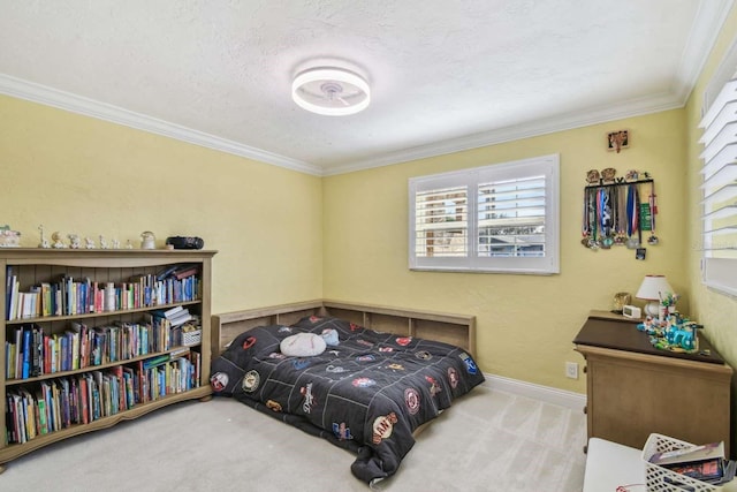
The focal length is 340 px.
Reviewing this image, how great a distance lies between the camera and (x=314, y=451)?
2.19 m

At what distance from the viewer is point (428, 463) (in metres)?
2.06

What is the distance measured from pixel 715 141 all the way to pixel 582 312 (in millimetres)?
1626

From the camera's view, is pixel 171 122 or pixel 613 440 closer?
pixel 613 440

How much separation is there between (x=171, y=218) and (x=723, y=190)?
142 inches

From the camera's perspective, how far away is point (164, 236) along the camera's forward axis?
303 cm

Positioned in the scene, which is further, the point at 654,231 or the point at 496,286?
the point at 496,286

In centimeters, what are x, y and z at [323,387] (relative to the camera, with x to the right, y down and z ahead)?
(-32, 100, 243)

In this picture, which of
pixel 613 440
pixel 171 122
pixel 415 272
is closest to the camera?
pixel 613 440

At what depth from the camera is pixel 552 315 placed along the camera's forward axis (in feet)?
9.43

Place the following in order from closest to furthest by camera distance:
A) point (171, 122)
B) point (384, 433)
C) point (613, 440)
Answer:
1. point (613, 440)
2. point (384, 433)
3. point (171, 122)

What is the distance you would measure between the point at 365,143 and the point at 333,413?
8.16 feet

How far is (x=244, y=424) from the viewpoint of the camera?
254cm

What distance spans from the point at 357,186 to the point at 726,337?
340 centimetres

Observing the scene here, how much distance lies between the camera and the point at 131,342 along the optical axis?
8.38 feet

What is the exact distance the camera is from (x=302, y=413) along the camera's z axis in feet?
8.08

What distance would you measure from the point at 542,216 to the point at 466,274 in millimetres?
864

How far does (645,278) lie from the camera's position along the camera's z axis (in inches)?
90.5

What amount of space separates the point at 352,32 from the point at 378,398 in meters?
2.10

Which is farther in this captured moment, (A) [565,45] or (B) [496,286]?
(B) [496,286]

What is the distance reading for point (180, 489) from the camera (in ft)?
6.03

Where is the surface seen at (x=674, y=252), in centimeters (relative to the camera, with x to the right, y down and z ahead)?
(215, 5, 241)

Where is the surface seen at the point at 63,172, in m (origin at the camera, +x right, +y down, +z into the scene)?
(-2.21, -0.53, 2.49)
